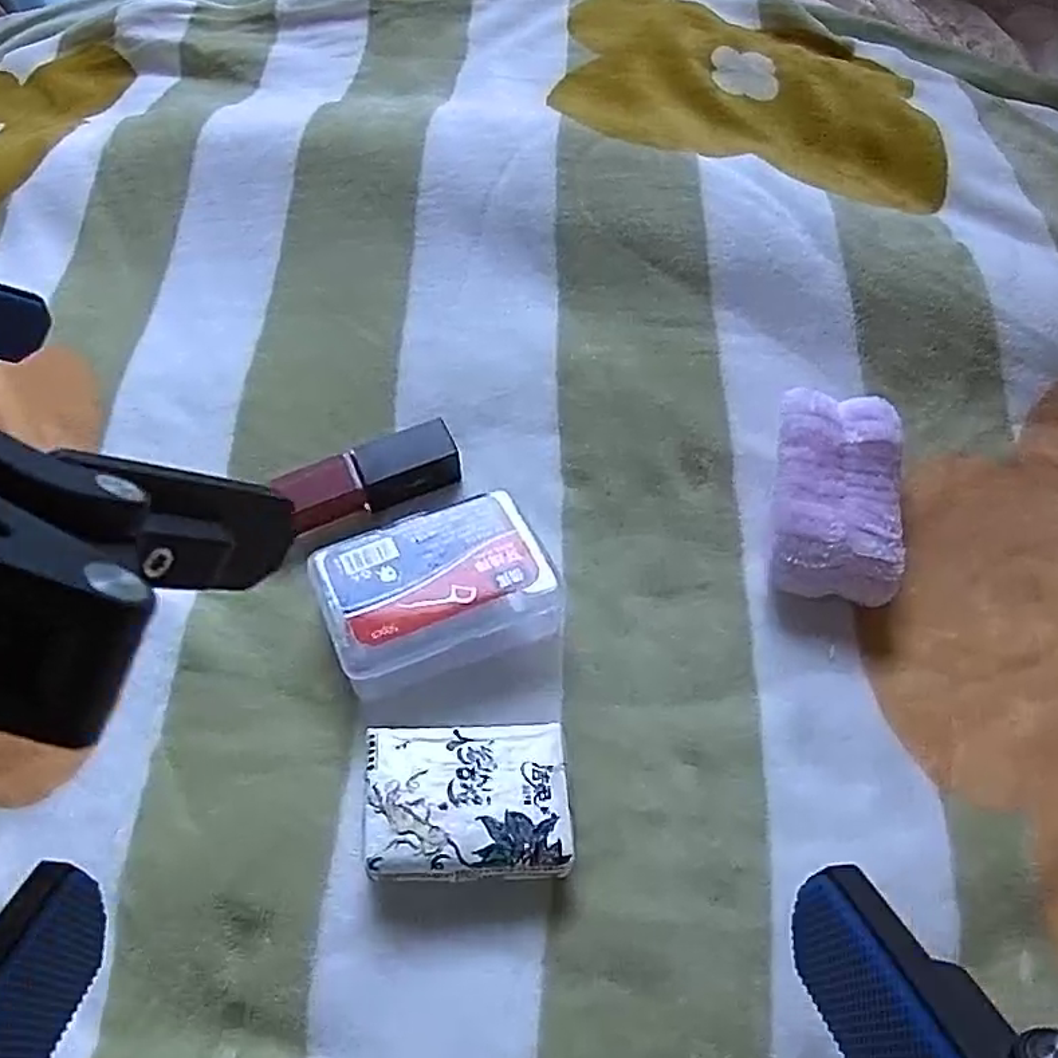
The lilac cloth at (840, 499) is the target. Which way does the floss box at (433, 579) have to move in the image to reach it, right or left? Right
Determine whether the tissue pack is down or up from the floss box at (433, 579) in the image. Down
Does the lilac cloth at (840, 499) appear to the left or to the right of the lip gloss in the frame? Right
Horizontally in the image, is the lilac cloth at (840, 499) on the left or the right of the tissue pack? Right
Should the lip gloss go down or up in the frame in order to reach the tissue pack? Down
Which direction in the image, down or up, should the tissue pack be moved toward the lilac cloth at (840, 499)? Up
